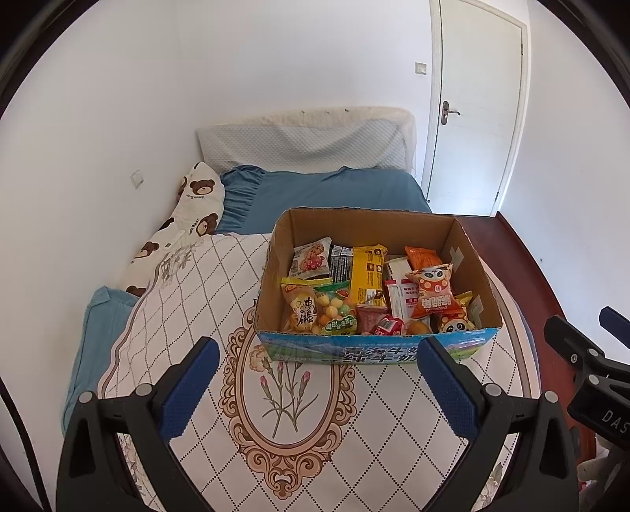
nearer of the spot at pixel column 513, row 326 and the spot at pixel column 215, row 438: spot at pixel column 215, row 438
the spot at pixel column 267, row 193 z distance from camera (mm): 1392
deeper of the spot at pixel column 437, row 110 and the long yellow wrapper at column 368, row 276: spot at pixel column 437, row 110
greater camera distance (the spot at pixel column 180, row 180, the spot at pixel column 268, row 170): spot at pixel column 268, row 170
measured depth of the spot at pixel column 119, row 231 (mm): 848
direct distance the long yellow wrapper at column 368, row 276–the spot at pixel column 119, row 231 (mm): 1129
